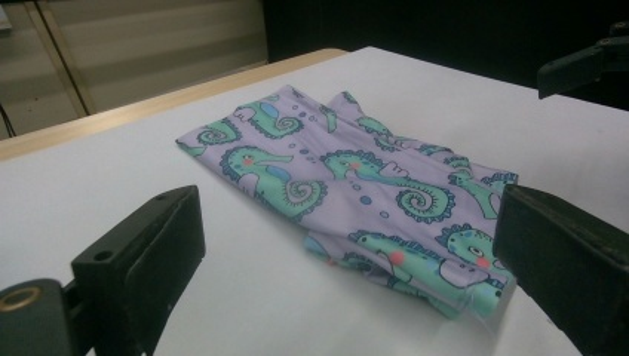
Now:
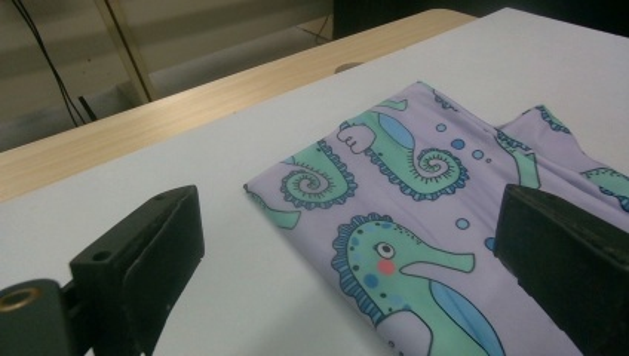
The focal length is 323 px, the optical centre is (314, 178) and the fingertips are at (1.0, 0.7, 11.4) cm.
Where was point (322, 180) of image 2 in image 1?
[221, 134]
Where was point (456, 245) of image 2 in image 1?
[286, 153]
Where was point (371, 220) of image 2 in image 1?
[245, 147]
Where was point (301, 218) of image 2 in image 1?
[207, 149]
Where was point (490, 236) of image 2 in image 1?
[304, 149]
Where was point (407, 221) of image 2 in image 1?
[264, 147]
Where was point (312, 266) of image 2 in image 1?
[210, 169]
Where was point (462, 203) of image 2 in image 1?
[294, 138]
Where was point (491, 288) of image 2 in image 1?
[297, 165]
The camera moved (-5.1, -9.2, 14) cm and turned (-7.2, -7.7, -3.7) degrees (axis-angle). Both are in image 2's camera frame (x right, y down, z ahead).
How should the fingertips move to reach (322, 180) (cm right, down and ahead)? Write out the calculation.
Match in image 1: (221, 134)
Lens distortion: small
With the camera's turn undone = (221, 134) rotated by (7.2, 7.7, 3.7) degrees = (269, 89)
Disparity in y = 89 - 180 = -91 px
Pixels from centre = 89 - 178 = -89 px
Depth = (focal length * move down - pixels from centre * move ahead) / disparity = (323 * (-9.2) - (-89) * 14) / (-91) = (-2971.6 - (-1246)) / (-91) = -1725.6 / (-91) = 19.0 cm
Right of the camera = (x - centre x) * depth / focal length = (322 - 314) * 19.0 / 323 = 0.5 cm
Down from the camera = (y - centre y) * depth / focal length = (180 - 178) * 19.0 / 323 = 0.1 cm
Offset = (right, down, depth) - fingertips = (0.5, 0.1, 19.0) - (1.0, 0.7, 11.4) = (-0.5, -0.6, 7.6) cm
Would closing now pinch that exact spot? no
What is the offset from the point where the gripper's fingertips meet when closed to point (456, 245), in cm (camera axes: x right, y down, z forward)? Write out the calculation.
Match in image 1: (286, 153)
Lens distortion: small
With the camera's turn undone = (286, 153) rotated by (7.2, 7.7, 3.7) degrees = (332, 111)
Disparity in y = 111 - 245 = -134 px
Pixels from centre = 111 - 178 = -67 px
Depth = (focal length * move down - pixels from centre * move ahead) / disparity = (323 * (-9.2) - (-67) * 14) / (-134) = (-2971.6 - (-938)) / (-134) = -2033.6 / (-134) = 15.2 cm
Right of the camera = (x - centre x) * depth / focal length = (456 - 314) * 15.2 / 323 = 6.7 cm
Down from the camera = (y - centre y) * depth / focal length = (245 - 178) * 15.2 / 323 = 3.2 cm
Offset = (right, down, depth) - fingertips = (6.7, 3.2, 15.2) - (1.0, 0.7, 11.4) = (5.7, 2.5, 3.8) cm
Would closing now pinch that exact spot? no
